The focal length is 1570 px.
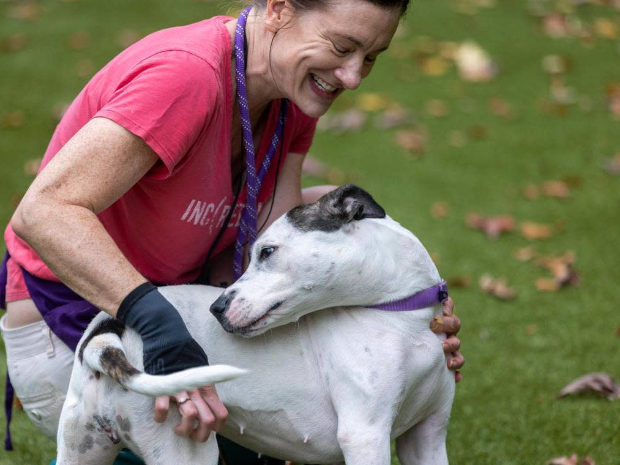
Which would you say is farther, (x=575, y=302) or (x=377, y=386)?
(x=575, y=302)

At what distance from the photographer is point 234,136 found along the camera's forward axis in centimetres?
500

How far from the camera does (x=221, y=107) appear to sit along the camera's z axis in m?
4.46

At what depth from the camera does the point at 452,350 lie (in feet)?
15.1

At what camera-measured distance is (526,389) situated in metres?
7.02

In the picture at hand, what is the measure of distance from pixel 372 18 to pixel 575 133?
869cm

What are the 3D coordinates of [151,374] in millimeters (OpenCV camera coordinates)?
(-388, 348, 3854)

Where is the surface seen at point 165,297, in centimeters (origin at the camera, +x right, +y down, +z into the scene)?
(-39, 18, 425)

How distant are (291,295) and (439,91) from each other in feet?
32.7

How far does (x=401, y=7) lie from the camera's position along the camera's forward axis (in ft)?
14.5

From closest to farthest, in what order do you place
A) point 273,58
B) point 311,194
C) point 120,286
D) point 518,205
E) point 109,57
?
point 120,286 → point 273,58 → point 311,194 → point 518,205 → point 109,57

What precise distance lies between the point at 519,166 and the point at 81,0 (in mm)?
6786

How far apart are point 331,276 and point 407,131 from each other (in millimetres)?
8665

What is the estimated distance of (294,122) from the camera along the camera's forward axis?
538 centimetres

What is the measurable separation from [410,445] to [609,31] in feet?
40.0

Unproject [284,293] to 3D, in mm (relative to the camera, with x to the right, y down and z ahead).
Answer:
(-70, 165, 4258)

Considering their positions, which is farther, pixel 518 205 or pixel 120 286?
pixel 518 205

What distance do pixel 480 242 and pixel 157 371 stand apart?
6209 millimetres

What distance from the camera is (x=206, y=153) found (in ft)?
14.9

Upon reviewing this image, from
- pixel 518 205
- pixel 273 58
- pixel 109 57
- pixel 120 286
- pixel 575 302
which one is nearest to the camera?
pixel 120 286

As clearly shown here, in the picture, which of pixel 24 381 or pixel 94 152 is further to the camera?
pixel 24 381

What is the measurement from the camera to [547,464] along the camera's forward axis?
578 cm

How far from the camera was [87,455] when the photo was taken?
4156 mm
